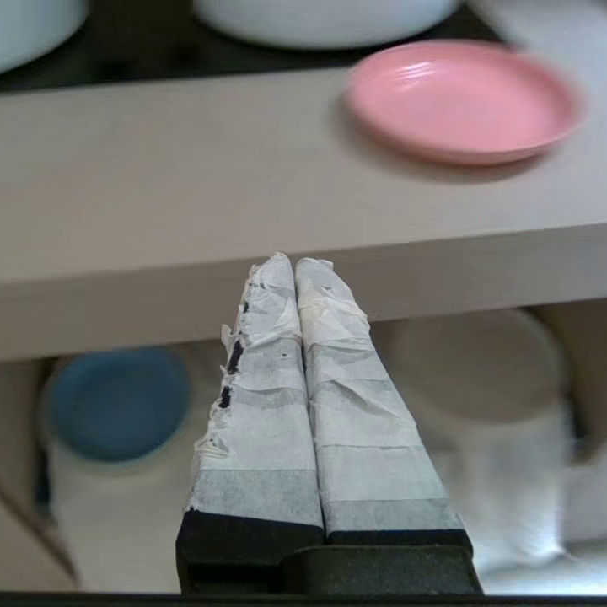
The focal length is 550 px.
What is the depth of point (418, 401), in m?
0.760
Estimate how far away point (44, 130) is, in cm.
50.0
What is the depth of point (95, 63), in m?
0.581
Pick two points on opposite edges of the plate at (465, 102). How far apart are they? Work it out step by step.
True span ≈ 19.6 cm
Edge pixels: (344, 93), (578, 112)
Span in the image = √((578 - 344)² + (112 - 93)²) = 235 px
